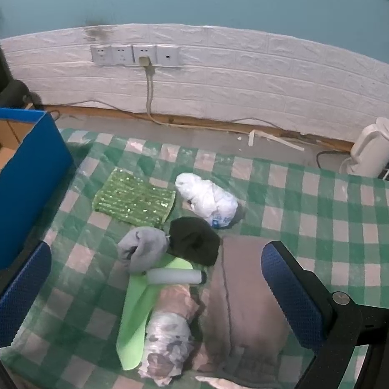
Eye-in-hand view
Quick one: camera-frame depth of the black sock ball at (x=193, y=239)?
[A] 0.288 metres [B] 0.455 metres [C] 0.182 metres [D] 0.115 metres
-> [A] 0.288 metres
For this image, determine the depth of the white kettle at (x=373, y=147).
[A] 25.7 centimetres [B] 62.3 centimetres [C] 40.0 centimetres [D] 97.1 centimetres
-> [B] 62.3 centimetres
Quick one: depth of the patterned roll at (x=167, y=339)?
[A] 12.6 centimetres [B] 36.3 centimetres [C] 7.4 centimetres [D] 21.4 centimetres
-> [D] 21.4 centimetres
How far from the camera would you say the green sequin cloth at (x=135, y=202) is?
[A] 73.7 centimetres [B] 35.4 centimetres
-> [B] 35.4 centimetres
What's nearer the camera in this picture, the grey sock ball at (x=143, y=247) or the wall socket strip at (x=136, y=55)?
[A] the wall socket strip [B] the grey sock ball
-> [B] the grey sock ball
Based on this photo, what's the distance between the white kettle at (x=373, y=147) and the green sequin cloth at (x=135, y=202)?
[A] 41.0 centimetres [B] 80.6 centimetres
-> [B] 80.6 centimetres
